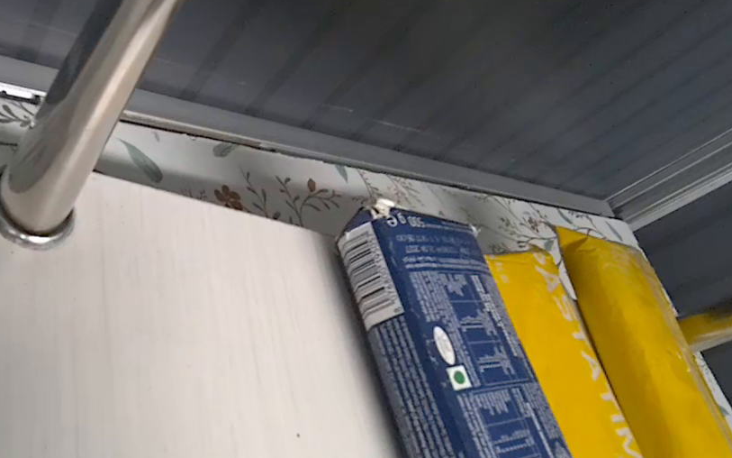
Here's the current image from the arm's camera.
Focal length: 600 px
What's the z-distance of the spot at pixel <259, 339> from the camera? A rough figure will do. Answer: about 0.23 m
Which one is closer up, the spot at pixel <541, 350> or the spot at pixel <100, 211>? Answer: the spot at pixel <100, 211>
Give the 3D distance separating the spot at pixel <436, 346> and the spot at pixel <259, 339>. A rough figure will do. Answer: about 0.07 m
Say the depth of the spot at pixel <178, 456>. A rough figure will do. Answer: about 0.18 m
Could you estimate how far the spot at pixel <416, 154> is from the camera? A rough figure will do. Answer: about 0.59 m
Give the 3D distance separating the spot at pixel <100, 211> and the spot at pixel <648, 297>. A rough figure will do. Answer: about 0.36 m
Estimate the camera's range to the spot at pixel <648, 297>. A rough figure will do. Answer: about 0.45 m
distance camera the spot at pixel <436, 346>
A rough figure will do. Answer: about 0.25 m
